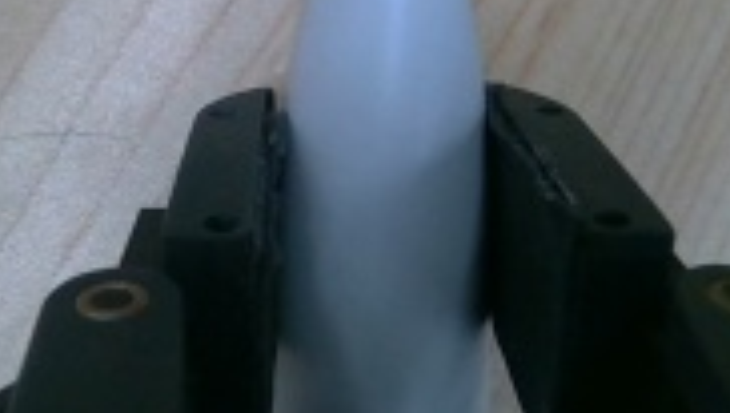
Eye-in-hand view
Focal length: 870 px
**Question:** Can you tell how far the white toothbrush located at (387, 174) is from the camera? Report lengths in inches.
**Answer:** 3.4 inches.

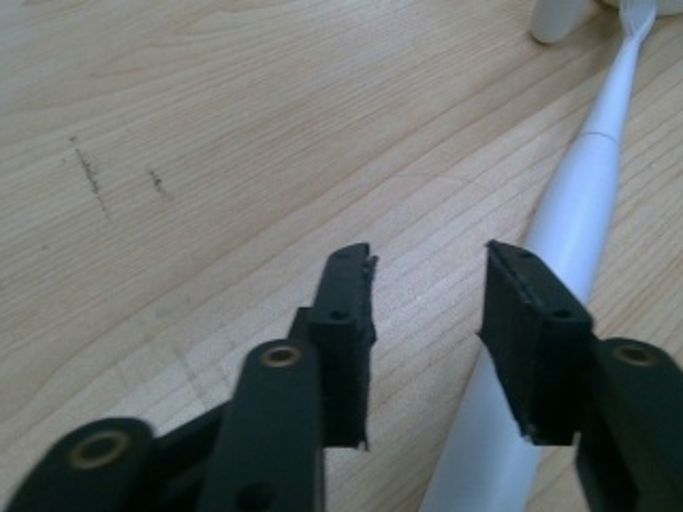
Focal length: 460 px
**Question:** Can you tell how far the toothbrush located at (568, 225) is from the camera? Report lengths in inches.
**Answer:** 5.8 inches.

